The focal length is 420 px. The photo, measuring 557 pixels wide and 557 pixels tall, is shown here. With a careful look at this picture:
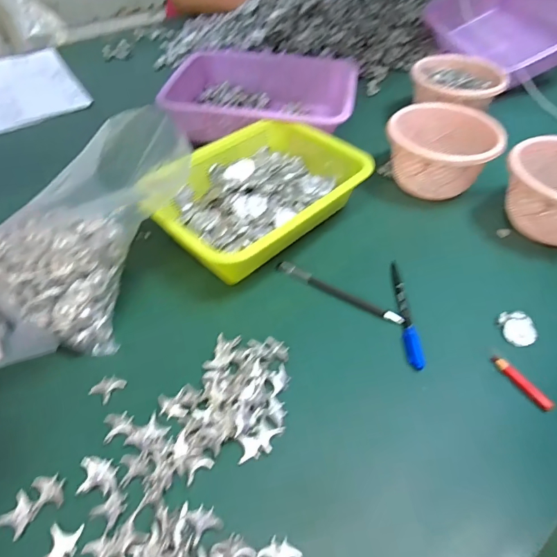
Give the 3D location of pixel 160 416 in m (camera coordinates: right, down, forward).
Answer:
(-0.108, 0.125, 0.389)

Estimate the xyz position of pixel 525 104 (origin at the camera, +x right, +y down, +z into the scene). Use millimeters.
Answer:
(444, -314, 752)

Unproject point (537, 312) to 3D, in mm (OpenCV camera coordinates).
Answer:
(278, 36, 461)

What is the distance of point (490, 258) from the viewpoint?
0.528 meters

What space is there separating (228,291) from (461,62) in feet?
1.918

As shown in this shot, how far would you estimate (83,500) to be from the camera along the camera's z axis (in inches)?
13.49

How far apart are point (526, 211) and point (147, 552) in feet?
1.764

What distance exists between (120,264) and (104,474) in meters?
0.201

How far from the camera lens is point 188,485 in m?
0.351

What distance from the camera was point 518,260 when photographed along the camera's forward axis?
51.8cm

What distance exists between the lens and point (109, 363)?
1.396 ft

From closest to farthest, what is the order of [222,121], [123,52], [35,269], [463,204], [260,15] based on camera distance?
[35,269] < [463,204] < [222,121] < [260,15] < [123,52]

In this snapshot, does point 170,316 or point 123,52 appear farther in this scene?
point 123,52

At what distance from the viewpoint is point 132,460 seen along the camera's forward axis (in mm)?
363

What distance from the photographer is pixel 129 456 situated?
1.197 ft

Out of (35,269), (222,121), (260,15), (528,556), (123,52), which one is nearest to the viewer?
(528,556)

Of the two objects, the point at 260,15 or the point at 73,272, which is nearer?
the point at 73,272

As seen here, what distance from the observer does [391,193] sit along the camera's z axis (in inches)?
24.03

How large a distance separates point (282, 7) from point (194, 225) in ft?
1.813

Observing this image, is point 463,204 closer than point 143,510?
No

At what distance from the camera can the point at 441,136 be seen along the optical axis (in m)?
0.620

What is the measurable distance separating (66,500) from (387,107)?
75.1 cm

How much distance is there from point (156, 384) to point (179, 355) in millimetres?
38
